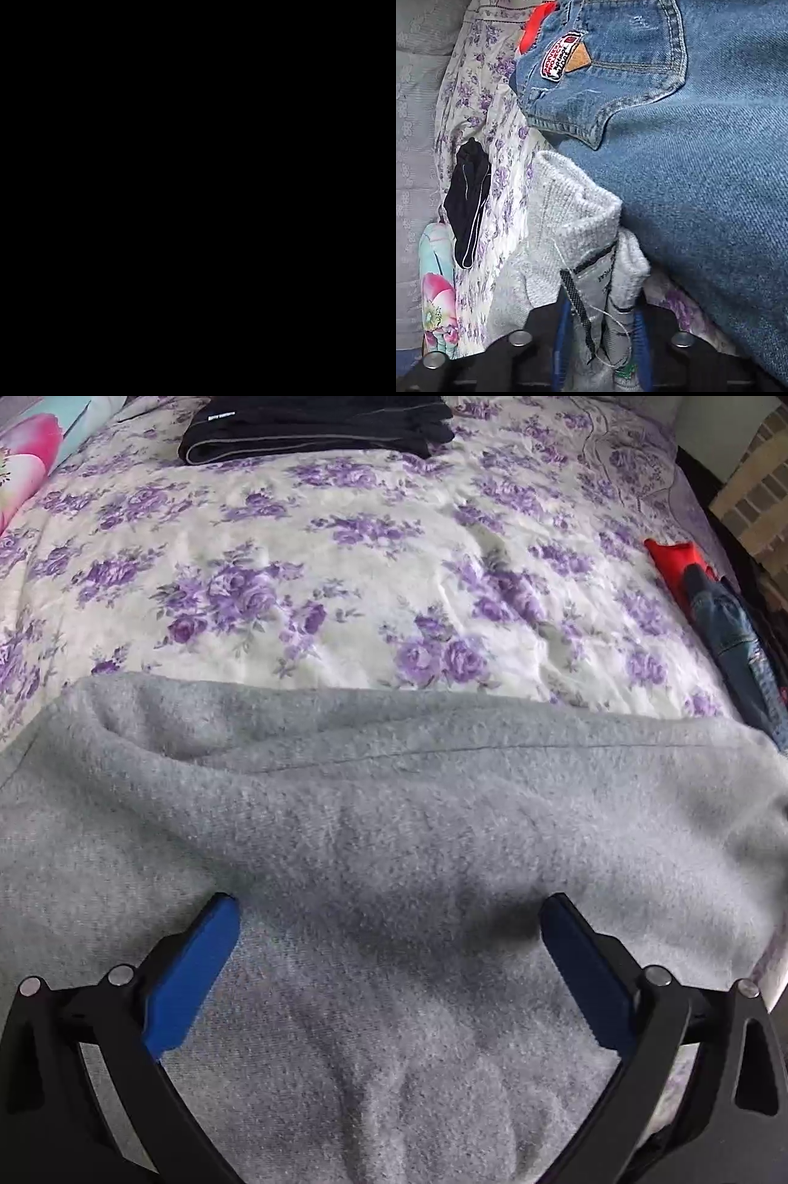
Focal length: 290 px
### Based on this photo, what's the distance between the surface at (x=450, y=145) and the surface at (x=650, y=5)?
Approximately 0.702 m.

### Relative to the camera, is the surface at (x=557, y=365) nearer than the surface at (x=650, y=5)?
Yes.

### please estimate depth for the surface at (x=508, y=92)
Approximately 0.541 m.

### The surface at (x=559, y=380) is how far from the camera?
Approximately 0.066 m.

### Determine whether the surface at (x=582, y=118) is positioned at a distance of less than 0.26 m from the camera.
Yes.

